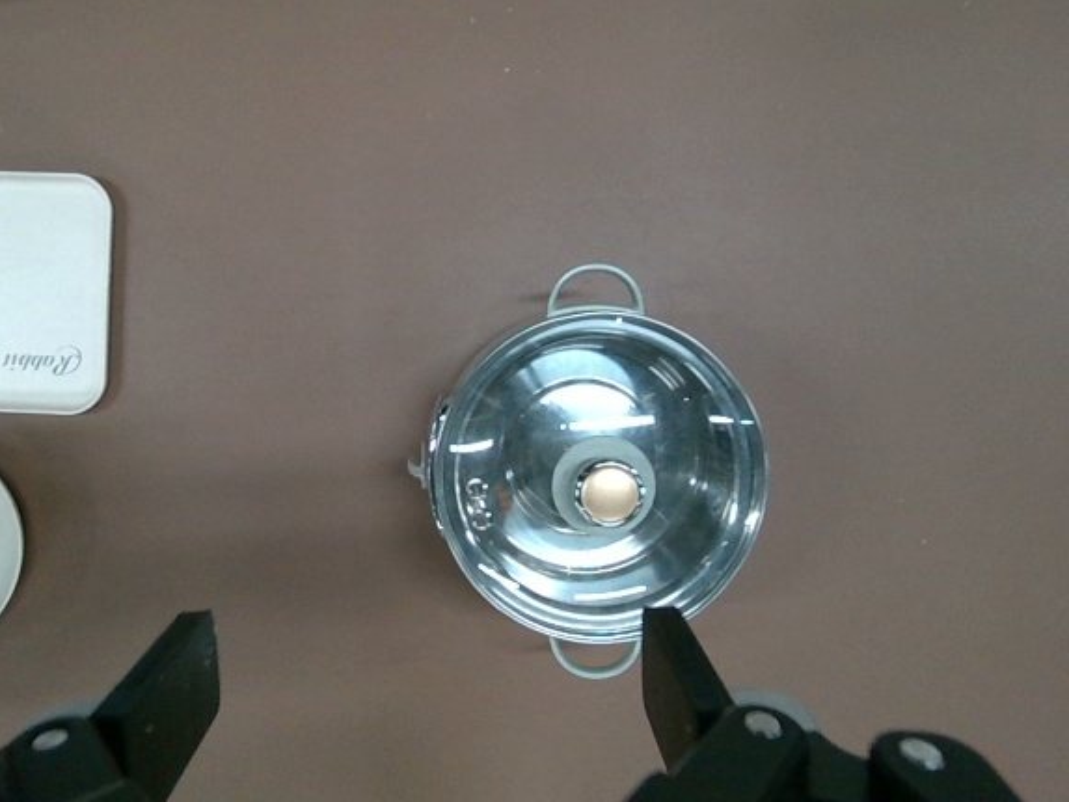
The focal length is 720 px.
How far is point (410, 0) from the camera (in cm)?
65.5
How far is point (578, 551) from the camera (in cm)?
59.5
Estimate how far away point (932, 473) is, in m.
0.648
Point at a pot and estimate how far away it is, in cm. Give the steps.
Location: (591, 471)
Edge pixels: (479, 356), (717, 594)
Apparent span = sqrt((717 - 479)^2 + (594 - 356)^2) = 337 px
True span: about 24.8 cm
Distance from the camera = focal length * true span / apparent span = 720 * 24.8 / 337 = 53.0 cm
